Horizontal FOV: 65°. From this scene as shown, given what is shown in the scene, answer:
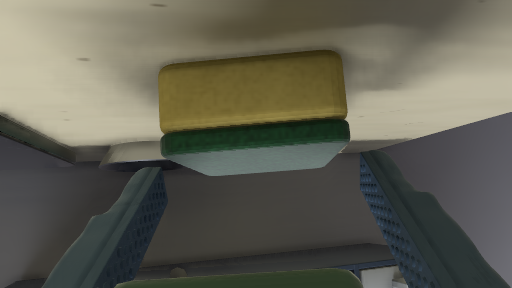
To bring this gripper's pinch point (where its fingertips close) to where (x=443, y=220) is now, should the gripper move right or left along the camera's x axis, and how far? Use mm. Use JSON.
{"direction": "right", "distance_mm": 49}

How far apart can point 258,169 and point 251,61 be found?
80mm

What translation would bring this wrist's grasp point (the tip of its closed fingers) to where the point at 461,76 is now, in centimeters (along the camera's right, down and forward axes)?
(8.9, -4.4, 1.1)

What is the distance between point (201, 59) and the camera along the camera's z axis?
137 mm

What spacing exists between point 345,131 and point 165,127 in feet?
0.195

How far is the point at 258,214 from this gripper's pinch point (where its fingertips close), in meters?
0.229

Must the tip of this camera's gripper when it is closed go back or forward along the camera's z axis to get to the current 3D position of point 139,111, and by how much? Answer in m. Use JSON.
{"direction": "forward", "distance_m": 0.031}

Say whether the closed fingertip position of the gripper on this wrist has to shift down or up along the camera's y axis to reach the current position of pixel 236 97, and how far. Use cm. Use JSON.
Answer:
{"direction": "up", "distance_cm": 2.9}

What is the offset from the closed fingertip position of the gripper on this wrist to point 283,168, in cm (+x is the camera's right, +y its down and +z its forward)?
(1.2, -0.1, 3.9)

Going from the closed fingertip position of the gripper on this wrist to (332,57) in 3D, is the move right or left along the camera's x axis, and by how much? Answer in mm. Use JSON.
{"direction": "right", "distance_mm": 23}

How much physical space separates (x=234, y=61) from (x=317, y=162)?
7.5 cm

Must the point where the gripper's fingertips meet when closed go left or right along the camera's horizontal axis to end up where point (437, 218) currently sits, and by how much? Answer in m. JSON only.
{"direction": "right", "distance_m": 0.048}

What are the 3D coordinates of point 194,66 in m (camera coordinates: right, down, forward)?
(-0.021, -0.026, 0.136)

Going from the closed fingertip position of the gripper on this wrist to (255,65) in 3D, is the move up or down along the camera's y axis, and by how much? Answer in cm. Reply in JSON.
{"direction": "up", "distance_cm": 4.0}

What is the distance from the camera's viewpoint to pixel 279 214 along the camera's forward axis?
15.61 inches

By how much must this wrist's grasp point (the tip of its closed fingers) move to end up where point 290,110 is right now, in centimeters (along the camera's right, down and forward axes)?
(0.9, -2.5, -3.7)

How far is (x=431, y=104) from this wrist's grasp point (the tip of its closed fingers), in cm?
12.1

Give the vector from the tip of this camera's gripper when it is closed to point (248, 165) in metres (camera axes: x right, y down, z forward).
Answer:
(-0.006, -0.004, 0.013)

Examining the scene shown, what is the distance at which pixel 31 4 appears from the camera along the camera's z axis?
9.5cm

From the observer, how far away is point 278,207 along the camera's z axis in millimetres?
398
